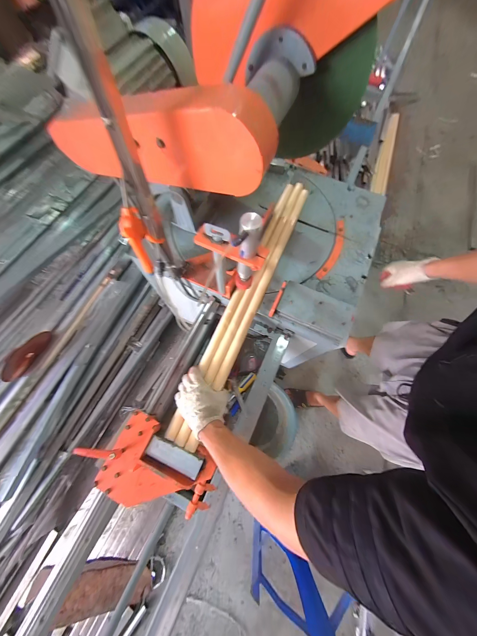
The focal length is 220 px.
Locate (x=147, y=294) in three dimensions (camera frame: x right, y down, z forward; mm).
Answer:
(-543, -140, 1290)

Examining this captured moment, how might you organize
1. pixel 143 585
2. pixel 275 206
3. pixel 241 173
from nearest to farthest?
pixel 241 173, pixel 275 206, pixel 143 585

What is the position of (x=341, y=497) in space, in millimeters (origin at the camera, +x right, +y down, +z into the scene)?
(102, 177, 214)

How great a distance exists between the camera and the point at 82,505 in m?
1.079

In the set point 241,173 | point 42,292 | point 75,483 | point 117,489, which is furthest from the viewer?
point 42,292

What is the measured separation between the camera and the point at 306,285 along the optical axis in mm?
679

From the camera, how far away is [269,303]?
65.1 cm

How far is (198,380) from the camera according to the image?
1.737 ft

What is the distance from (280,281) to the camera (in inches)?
26.56

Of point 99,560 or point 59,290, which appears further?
point 59,290

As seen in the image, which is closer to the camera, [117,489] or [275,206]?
[117,489]

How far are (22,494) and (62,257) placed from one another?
4.057ft

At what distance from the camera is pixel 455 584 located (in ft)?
0.414

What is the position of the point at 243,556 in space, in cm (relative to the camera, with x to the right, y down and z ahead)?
(2.2, 111.7, 101.5)

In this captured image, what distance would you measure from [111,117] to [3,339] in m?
1.528

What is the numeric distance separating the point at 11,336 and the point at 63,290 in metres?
0.364

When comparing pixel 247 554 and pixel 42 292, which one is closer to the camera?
pixel 247 554

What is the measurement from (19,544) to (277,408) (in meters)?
1.387

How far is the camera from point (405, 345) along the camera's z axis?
0.645 meters

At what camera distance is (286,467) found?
113.3 centimetres

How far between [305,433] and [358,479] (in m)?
1.009

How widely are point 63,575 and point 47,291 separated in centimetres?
133.7

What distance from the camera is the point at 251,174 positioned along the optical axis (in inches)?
14.65
